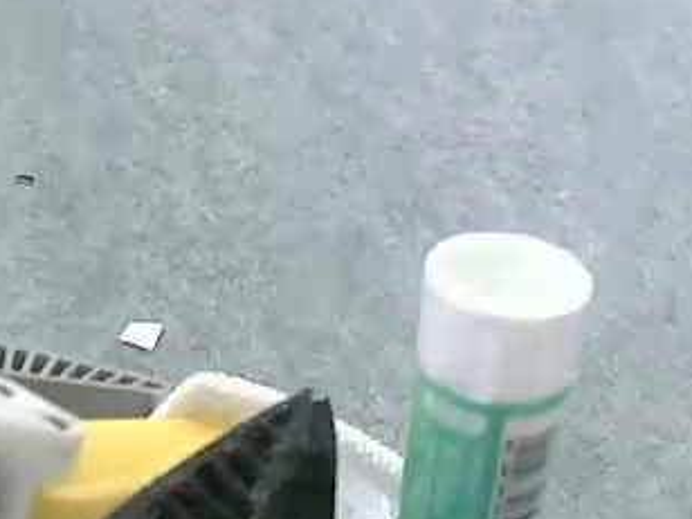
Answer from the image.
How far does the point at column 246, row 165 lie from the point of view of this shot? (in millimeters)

roughly 475 millimeters

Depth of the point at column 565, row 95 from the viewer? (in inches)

roughly 19.8 inches

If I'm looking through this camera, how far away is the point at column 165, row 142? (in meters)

roughly 0.484 meters

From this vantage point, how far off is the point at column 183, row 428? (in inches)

roughly 7.3 inches

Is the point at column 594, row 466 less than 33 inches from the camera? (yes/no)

yes

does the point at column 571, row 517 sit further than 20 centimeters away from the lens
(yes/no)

yes

